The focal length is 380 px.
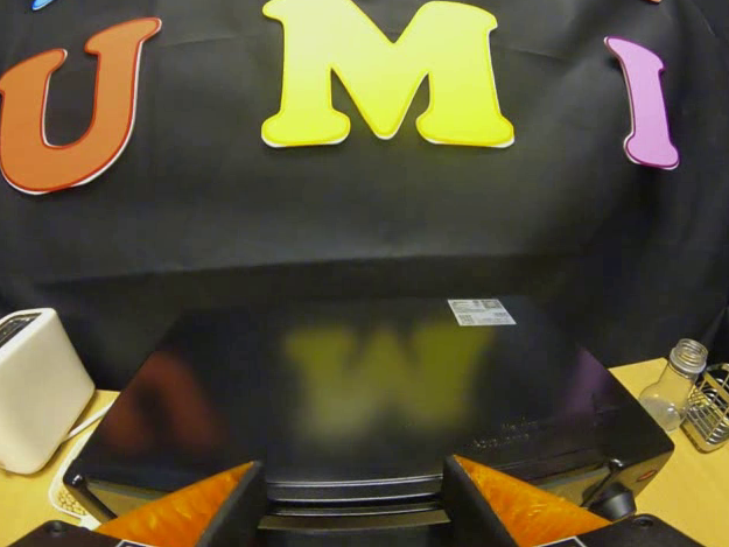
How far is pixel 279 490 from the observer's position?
0.129 m

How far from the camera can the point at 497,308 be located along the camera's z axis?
299mm

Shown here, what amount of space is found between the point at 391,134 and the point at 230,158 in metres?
0.211

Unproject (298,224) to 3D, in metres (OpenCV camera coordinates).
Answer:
(-0.088, -0.075, 0.487)

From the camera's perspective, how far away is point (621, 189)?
50.6 centimetres

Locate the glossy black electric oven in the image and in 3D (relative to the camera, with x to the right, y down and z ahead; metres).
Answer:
[361,398], at (-0.002, 0.076, 0.191)

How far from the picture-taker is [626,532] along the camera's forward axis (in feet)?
0.178

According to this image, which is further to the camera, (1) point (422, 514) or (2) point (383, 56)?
(2) point (383, 56)

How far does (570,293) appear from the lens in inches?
21.94

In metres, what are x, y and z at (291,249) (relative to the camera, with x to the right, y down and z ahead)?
(-0.099, -0.039, 0.496)

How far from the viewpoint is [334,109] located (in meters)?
0.443

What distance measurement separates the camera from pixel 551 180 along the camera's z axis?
0.492 metres

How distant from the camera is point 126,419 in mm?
163

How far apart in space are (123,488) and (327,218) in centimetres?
42.3

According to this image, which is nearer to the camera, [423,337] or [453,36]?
[423,337]

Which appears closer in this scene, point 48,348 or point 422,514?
point 422,514

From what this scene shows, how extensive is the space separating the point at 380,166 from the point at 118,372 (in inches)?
21.72

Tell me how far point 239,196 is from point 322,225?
0.119 m
